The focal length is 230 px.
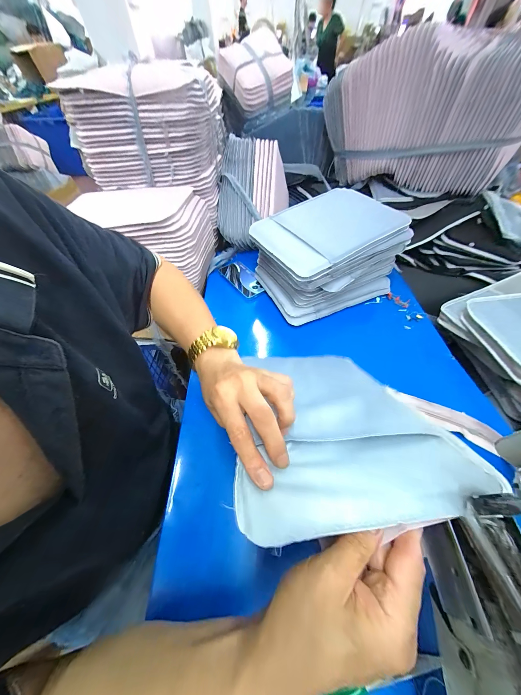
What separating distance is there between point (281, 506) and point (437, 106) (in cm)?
109.4

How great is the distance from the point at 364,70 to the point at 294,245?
660 millimetres

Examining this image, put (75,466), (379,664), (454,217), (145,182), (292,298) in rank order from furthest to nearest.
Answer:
1. (454,217)
2. (145,182)
3. (292,298)
4. (75,466)
5. (379,664)

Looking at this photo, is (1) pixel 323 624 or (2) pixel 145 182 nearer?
(1) pixel 323 624

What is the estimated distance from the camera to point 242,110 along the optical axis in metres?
1.066

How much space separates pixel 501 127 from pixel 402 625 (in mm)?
1046

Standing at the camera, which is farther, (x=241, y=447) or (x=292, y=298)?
(x=292, y=298)

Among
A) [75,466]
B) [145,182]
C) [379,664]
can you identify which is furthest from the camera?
[145,182]

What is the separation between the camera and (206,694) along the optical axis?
147 millimetres

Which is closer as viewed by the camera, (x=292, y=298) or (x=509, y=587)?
(x=509, y=587)

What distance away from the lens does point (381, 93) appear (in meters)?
0.735

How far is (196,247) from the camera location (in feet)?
1.860

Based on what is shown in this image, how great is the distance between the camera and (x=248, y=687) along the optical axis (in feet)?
0.454

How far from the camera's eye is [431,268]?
70.0cm

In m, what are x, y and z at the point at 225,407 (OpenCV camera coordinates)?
(-0.032, 0.054, 0.208)

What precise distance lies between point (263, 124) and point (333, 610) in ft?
4.648

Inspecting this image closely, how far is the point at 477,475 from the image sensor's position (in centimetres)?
19.7

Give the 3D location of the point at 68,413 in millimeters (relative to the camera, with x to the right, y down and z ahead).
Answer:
(-149, 51, 178)

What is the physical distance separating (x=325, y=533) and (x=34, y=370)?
0.233 meters

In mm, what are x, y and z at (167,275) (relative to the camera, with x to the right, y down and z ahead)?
(-144, -111, 352)

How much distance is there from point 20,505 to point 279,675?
0.215 m

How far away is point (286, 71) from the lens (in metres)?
0.913

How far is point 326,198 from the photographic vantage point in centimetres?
60.1
